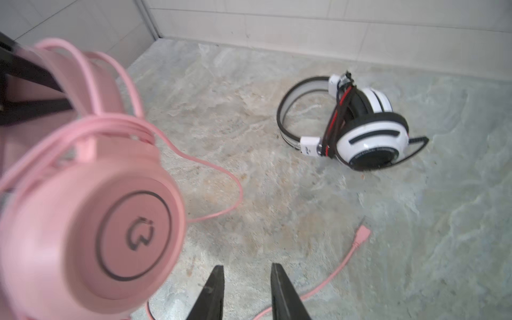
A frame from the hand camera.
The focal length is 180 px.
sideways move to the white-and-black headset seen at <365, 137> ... Right 17.8 centimetres.
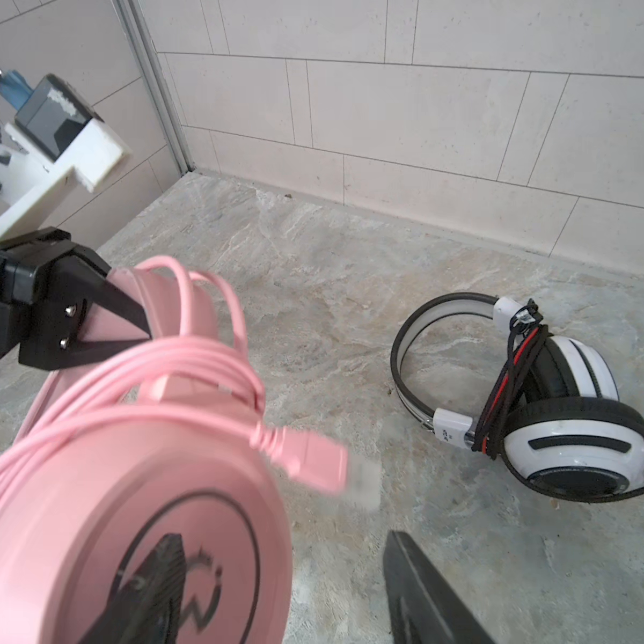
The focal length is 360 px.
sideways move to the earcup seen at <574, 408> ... Right 23.4 centimetres.
